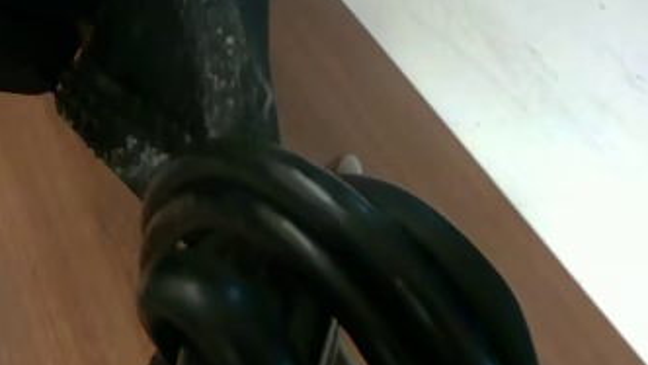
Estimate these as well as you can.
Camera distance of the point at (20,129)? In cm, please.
55.2cm.
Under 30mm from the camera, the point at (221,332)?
Nope.
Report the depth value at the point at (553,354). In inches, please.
24.3in.
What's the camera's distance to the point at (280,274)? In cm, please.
7.8cm.
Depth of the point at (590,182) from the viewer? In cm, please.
64.1cm.
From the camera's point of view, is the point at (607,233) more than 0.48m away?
Yep.
